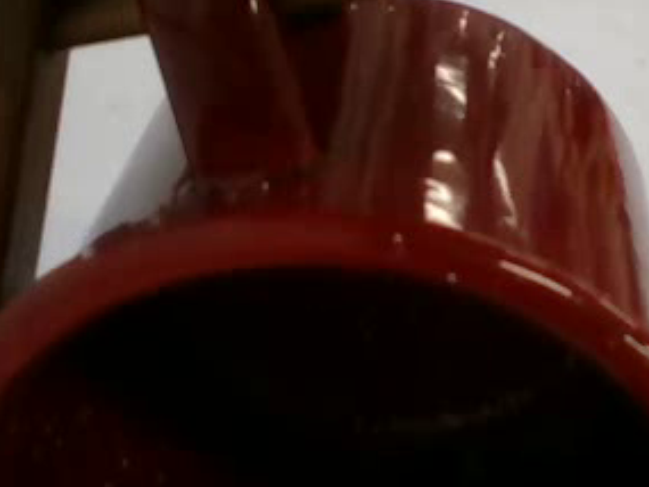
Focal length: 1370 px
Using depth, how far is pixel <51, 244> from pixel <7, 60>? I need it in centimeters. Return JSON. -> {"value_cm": 19.1}
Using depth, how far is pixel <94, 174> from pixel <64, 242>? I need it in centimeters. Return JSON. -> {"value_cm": 2.9}
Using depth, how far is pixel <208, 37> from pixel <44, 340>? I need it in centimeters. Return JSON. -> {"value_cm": 3.2}
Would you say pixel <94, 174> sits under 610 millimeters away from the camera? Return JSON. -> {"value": true}
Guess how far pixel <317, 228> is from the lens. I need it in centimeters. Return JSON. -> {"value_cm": 12.0}
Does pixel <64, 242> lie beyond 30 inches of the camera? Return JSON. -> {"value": false}
